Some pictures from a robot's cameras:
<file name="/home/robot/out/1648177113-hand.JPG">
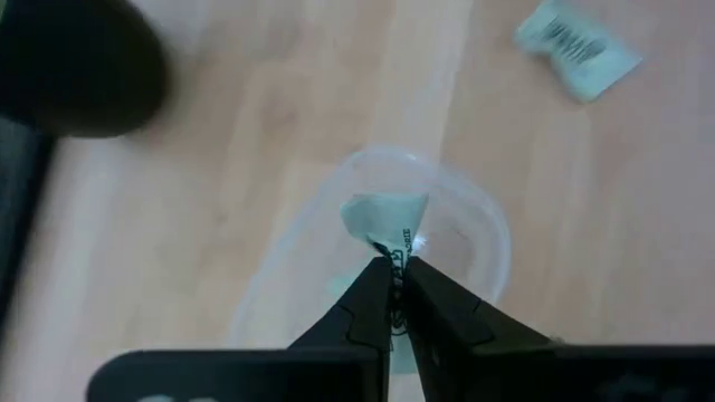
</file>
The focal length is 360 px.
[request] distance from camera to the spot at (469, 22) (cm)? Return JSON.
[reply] {"estimate_cm": 21.1}
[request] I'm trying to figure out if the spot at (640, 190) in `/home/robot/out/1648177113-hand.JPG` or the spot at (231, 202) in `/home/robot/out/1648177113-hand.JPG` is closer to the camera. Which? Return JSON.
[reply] {"estimate": "spot at (640, 190) in `/home/robot/out/1648177113-hand.JPG`"}
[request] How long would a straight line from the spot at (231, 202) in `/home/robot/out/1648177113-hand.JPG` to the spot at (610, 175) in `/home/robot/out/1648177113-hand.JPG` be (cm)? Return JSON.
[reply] {"estimate_cm": 22.0}
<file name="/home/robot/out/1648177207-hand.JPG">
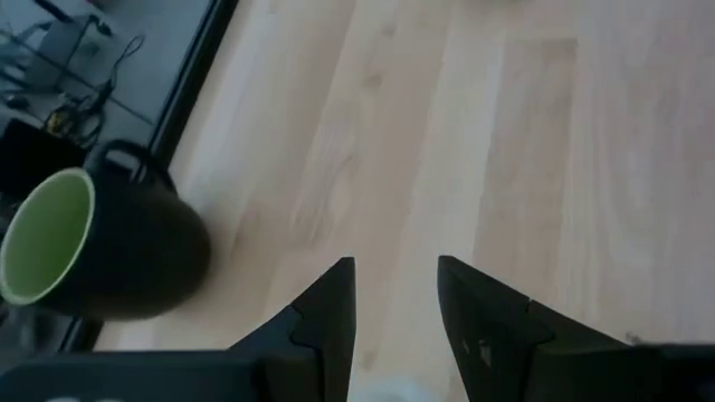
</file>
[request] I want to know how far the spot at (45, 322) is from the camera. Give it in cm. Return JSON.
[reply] {"estimate_cm": 33.3}
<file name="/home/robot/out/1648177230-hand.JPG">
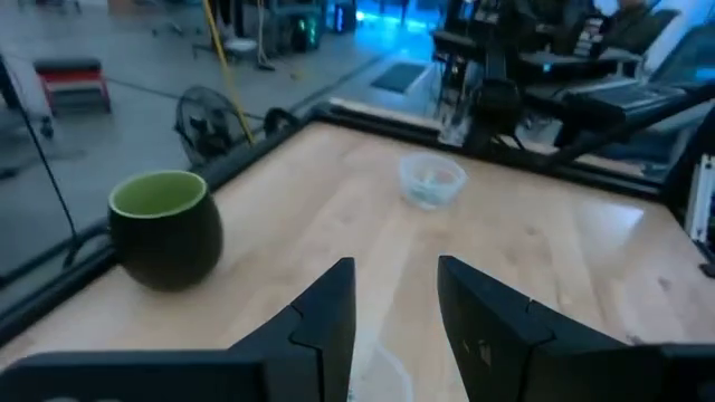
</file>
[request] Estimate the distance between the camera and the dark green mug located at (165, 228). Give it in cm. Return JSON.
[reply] {"estimate_cm": 32.8}
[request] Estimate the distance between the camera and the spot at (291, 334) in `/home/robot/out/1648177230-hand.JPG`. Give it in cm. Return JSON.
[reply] {"estimate_cm": 6.2}
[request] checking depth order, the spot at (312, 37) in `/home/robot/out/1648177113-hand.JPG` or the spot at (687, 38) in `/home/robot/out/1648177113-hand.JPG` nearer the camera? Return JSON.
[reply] {"estimate": "spot at (687, 38) in `/home/robot/out/1648177113-hand.JPG`"}
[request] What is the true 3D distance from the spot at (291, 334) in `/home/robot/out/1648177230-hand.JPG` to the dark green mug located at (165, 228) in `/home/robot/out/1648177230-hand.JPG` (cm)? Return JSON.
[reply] {"estimate_cm": 31.4}
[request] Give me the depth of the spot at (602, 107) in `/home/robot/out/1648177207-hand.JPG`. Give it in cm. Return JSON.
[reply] {"estimate_cm": 23.0}
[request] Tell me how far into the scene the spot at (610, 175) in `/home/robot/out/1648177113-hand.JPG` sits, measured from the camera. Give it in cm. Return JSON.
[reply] {"estimate_cm": 18.0}
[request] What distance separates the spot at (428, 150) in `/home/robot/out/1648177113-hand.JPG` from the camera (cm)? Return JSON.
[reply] {"estimate_cm": 20.8}
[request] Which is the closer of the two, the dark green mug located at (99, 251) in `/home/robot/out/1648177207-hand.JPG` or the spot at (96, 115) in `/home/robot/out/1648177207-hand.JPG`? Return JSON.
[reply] {"estimate": "dark green mug located at (99, 251) in `/home/robot/out/1648177207-hand.JPG`"}
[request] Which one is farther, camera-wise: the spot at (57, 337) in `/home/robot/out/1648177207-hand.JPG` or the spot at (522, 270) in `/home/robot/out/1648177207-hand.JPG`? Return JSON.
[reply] {"estimate": "spot at (57, 337) in `/home/robot/out/1648177207-hand.JPG`"}
